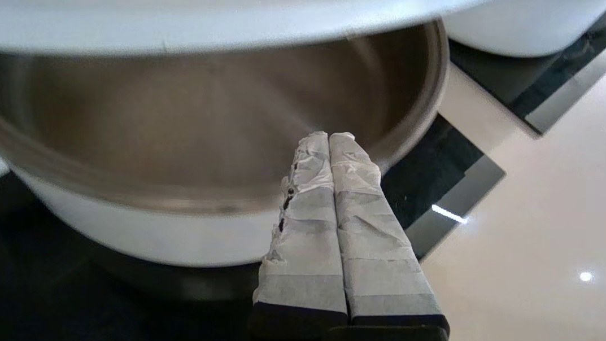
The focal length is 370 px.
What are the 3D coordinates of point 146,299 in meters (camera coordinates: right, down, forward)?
(-0.101, 0.083, 0.236)

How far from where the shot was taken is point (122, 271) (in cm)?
24.1

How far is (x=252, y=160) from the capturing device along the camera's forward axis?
0.29 metres

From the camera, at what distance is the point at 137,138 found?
0.28 m

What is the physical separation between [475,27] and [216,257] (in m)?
0.38

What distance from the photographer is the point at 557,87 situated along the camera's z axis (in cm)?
44.8

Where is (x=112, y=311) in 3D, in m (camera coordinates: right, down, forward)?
(-0.120, 0.088, 0.228)

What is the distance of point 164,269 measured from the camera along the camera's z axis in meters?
0.25

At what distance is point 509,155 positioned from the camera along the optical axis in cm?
37.5

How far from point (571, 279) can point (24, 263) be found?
41.4 centimetres

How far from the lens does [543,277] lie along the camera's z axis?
1.016 ft

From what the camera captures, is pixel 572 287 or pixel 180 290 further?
pixel 572 287

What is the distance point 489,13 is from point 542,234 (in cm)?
24.1

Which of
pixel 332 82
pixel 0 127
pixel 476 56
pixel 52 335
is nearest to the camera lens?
pixel 0 127

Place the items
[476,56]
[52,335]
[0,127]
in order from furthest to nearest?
[476,56], [52,335], [0,127]

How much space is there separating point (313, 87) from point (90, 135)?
19.2cm

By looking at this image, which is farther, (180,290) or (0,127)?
(180,290)

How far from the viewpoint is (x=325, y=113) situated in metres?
0.33

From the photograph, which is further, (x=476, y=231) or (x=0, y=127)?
(x=476, y=231)

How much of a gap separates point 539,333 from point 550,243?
8.5cm

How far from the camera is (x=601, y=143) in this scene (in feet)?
1.34

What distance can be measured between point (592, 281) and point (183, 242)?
33.6 cm

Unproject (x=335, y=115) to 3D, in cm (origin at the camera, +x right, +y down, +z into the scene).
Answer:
(3.0, -5.0, 33.4)
